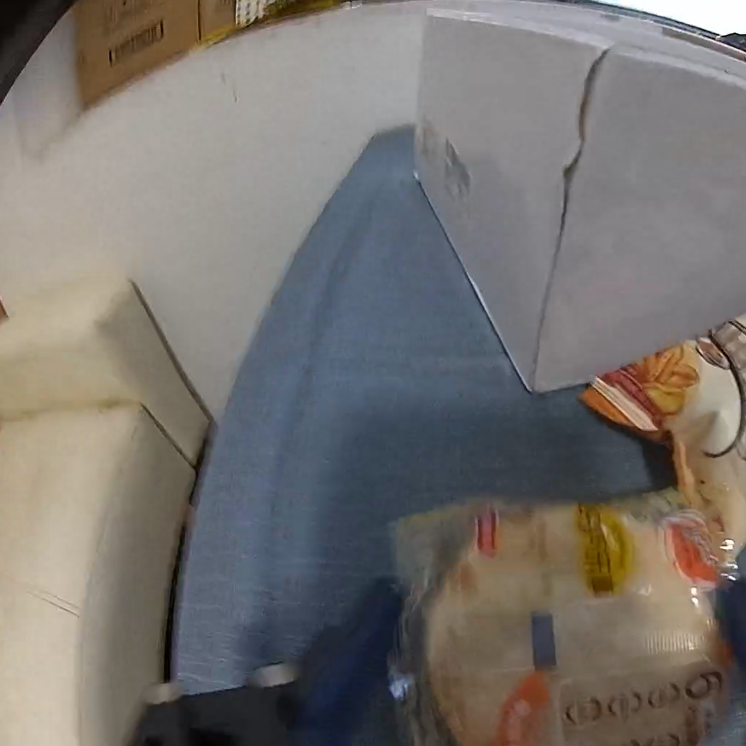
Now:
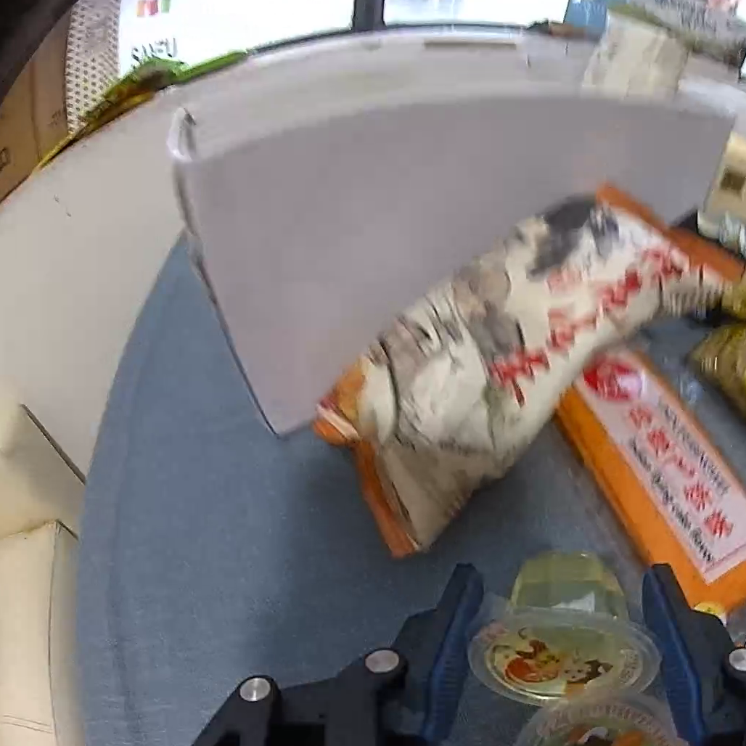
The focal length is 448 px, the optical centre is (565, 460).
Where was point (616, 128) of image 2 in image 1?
out of view
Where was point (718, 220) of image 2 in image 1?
out of view
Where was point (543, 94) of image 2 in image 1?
out of view
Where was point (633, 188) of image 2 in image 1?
out of view
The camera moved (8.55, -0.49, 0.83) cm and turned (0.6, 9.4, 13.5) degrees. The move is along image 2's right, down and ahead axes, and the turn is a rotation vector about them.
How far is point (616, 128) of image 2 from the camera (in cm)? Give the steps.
In image 1: out of view, so can't triangulate
Depth ~ 16.3 cm
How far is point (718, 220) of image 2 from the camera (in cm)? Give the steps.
In image 1: out of view, so can't triangulate
Depth ~ 21.2 cm
